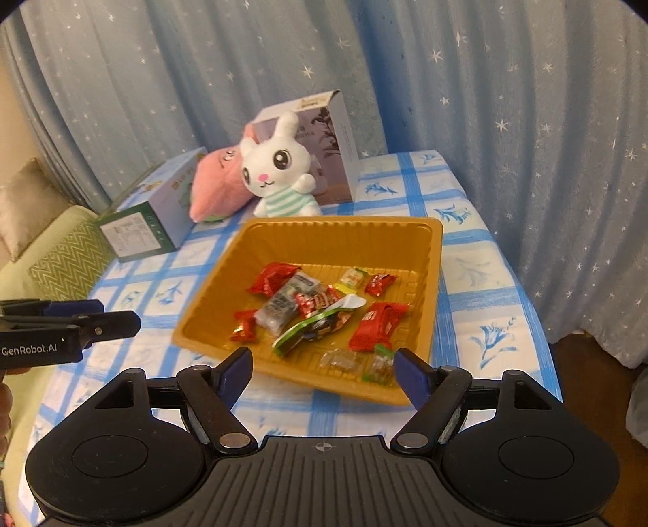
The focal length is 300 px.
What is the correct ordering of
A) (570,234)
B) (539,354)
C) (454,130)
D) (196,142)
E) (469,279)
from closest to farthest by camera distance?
(539,354) → (469,279) → (454,130) → (570,234) → (196,142)

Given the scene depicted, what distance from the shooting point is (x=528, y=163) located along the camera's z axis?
1.667ft

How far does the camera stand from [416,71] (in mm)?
501

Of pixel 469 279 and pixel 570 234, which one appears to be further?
pixel 570 234

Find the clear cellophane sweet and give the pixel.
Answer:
(340, 360)

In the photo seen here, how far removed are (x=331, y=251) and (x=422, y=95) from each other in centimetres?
43.3

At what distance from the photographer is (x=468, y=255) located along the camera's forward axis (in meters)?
0.37

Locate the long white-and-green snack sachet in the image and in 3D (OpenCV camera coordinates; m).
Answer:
[320,320], at (-0.002, 0.043, 0.325)

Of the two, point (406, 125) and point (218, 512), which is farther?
point (406, 125)

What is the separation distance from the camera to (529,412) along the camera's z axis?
5.9 cm

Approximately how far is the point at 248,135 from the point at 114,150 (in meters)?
0.91

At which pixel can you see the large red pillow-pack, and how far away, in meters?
(377, 324), 0.302 meters

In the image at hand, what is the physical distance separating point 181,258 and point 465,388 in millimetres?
575

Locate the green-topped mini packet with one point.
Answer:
[381, 363]

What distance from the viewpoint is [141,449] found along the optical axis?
48 millimetres

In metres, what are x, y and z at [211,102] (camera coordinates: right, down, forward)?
(-0.301, -0.482, 0.679)

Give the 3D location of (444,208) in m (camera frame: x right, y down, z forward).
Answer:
(0.192, -0.115, 0.445)

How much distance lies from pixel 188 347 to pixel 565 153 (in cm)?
74.3

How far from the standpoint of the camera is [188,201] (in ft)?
2.00

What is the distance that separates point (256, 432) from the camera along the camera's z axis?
283mm

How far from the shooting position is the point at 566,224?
582mm
